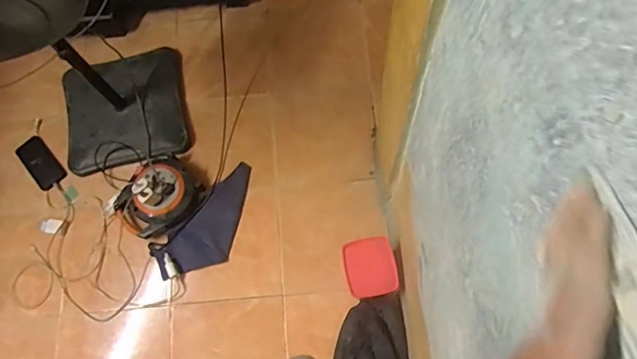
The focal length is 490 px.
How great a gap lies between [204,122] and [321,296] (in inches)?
24.82

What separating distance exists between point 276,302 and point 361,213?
33.5 cm

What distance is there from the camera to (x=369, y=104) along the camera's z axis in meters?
1.45

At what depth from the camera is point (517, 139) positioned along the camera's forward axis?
1.263 feet

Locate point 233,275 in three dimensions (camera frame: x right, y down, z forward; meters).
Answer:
(-0.233, 0.261, 1.329)

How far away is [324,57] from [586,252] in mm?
1337

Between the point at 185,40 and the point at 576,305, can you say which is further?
the point at 185,40

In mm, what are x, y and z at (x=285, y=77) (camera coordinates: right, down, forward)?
(-103, -321, 1528)

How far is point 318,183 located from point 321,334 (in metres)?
0.42

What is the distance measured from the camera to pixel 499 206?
1.436ft

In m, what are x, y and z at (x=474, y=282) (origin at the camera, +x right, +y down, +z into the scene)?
(0.175, 0.115, 0.544)

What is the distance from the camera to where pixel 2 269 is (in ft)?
4.61

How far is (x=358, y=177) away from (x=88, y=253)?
78.5cm

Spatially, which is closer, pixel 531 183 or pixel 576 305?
pixel 576 305

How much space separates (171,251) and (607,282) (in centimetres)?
123.1

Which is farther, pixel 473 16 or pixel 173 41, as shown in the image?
pixel 173 41

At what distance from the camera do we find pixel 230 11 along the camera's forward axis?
156.9 centimetres

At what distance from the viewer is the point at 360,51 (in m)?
1.51

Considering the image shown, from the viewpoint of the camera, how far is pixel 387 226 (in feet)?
4.36

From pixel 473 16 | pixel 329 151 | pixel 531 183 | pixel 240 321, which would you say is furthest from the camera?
pixel 329 151

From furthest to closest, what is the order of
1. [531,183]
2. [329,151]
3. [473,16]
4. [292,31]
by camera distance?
[292,31], [329,151], [473,16], [531,183]

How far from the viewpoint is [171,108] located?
1484 millimetres

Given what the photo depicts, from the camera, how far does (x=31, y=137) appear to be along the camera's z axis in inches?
58.83
